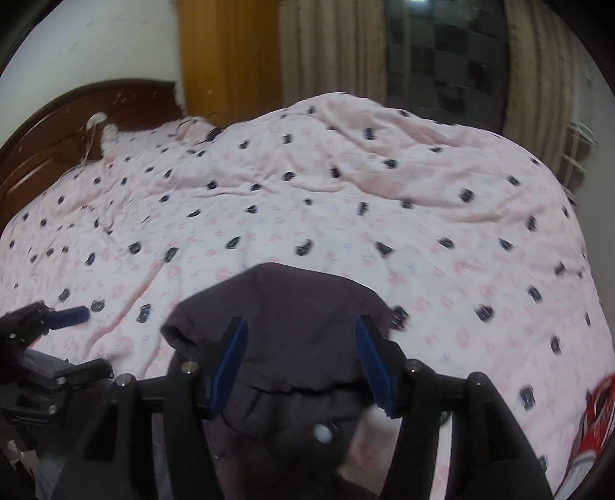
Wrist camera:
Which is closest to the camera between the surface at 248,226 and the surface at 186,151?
The surface at 248,226.

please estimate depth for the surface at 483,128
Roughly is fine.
Approximately 115 centimeters.

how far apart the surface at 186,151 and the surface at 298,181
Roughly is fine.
Approximately 44 centimeters.

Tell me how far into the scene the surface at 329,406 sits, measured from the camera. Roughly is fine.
Approximately 16 centimeters.

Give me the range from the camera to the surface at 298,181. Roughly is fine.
Approximately 54 centimeters.

